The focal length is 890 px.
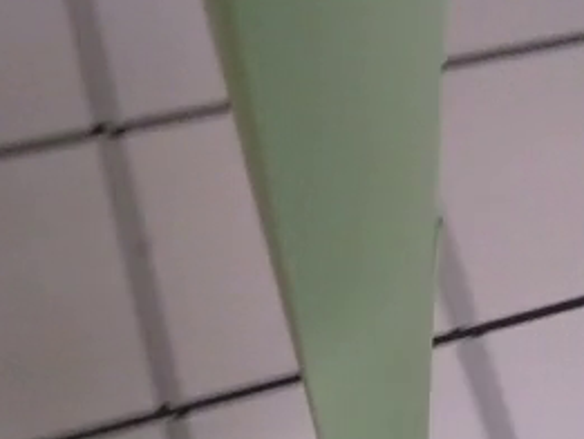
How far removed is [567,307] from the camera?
30.1 centimetres

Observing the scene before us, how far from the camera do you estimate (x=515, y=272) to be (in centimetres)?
30.2

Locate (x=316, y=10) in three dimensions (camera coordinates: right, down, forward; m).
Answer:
(0.001, -0.011, 0.049)

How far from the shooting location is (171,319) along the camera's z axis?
11.54 inches

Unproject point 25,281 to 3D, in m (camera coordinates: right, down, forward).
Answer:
(-0.085, 0.020, 0.296)

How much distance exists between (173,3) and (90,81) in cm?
4.3

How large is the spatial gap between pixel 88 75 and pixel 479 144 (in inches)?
5.56

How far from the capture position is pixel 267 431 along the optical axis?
281mm

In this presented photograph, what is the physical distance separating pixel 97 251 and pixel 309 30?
10.25 inches

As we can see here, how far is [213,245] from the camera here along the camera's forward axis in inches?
11.91

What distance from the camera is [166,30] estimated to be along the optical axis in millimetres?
331

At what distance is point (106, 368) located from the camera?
0.942 ft

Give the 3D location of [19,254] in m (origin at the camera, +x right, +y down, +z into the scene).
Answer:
(-0.088, 0.012, 0.300)

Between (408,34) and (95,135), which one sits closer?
(408,34)

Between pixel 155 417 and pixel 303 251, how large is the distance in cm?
24.1

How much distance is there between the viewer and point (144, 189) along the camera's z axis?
0.309 metres

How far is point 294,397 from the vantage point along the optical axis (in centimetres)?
28.5

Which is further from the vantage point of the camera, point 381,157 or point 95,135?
point 95,135

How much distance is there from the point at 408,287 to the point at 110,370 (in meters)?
0.242
